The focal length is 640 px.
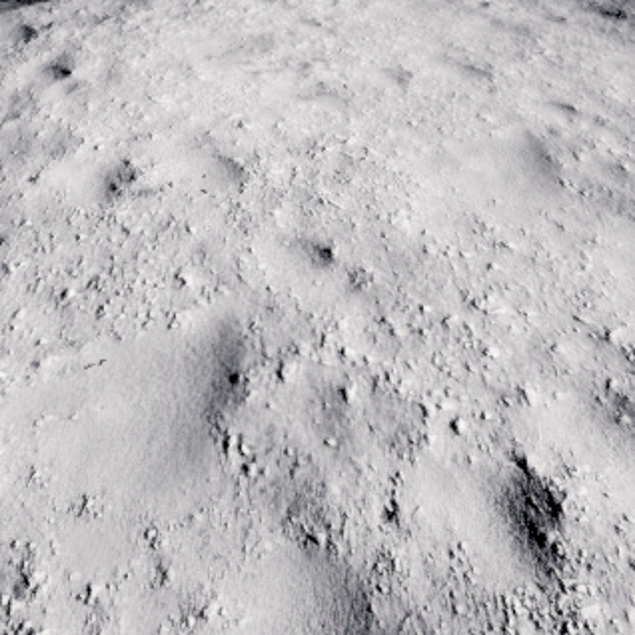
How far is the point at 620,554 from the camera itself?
361 cm

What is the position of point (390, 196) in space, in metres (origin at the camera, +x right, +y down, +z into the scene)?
(0.66, -1.13, 5.73)

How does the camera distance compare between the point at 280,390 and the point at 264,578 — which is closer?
the point at 264,578

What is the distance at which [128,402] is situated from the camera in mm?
4143

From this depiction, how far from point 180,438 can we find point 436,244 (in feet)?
8.43

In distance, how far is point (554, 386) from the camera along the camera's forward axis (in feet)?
14.1

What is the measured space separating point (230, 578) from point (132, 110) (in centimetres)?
490

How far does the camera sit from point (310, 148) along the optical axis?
20.7 feet

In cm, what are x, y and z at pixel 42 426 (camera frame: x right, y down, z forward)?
(-167, 63, 401)

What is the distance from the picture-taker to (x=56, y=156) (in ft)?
19.4

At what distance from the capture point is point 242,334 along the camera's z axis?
4539 mm

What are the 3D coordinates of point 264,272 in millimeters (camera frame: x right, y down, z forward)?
(-415, -380, 4961)

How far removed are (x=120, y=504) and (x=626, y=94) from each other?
289 inches

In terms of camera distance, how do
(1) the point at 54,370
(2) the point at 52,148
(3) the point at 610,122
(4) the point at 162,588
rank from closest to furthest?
1. (4) the point at 162,588
2. (1) the point at 54,370
3. (2) the point at 52,148
4. (3) the point at 610,122

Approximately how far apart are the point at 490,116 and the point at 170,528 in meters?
5.56

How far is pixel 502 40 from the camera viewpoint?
356 inches

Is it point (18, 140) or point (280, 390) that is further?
point (18, 140)

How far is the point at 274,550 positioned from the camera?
3.58m

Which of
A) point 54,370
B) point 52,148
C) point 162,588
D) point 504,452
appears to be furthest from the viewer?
point 52,148

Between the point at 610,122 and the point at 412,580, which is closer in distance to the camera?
the point at 412,580

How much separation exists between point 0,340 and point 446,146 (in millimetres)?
4510

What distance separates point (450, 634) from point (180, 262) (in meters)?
3.06

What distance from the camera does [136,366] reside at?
433 centimetres
